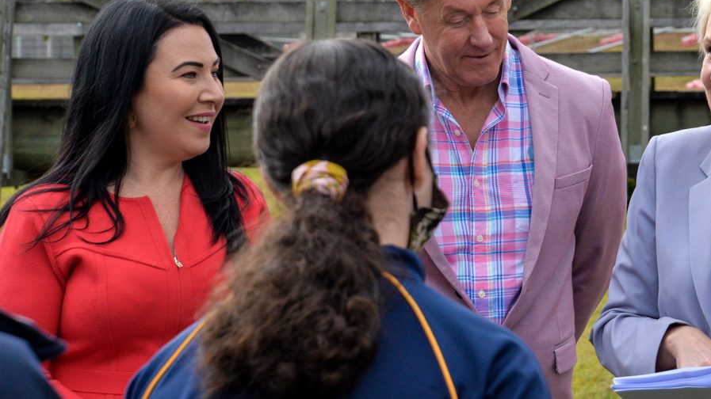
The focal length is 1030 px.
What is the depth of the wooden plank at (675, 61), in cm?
818.0
